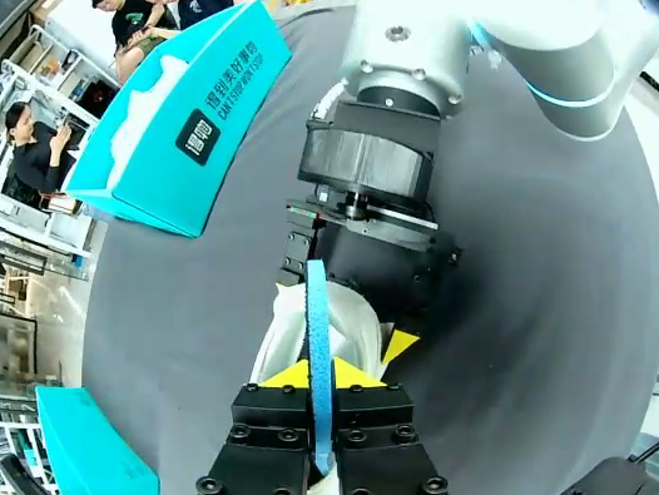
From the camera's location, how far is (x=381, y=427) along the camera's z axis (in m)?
0.066

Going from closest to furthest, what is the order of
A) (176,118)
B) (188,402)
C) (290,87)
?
(176,118) → (188,402) → (290,87)

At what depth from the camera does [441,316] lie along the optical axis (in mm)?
213

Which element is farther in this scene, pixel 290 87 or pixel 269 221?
pixel 290 87

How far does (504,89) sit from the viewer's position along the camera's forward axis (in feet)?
0.837

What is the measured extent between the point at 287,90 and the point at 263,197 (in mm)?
189

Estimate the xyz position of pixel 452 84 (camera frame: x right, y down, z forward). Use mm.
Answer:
(80, -107, 135)

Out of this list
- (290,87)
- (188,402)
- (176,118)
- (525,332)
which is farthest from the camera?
(290,87)

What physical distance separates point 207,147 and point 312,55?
25.2 cm

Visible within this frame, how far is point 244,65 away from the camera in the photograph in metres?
0.301

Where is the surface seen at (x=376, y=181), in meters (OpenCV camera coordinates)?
(0.022, -0.031, 0.119)

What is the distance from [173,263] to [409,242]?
306 mm

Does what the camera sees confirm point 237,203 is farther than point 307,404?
Yes

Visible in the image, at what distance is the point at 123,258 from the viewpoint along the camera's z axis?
365 millimetres

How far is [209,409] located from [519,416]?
333 millimetres

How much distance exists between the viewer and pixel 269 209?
0.965 feet

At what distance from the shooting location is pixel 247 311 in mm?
267

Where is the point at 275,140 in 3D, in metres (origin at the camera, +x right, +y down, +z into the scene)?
(-0.071, -0.141, 0.324)

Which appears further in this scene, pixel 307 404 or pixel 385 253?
pixel 385 253

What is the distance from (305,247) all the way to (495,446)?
261mm

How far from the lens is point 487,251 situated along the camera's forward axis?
21.6 cm

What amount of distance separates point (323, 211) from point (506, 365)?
21.2cm

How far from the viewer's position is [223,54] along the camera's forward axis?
0.854 feet
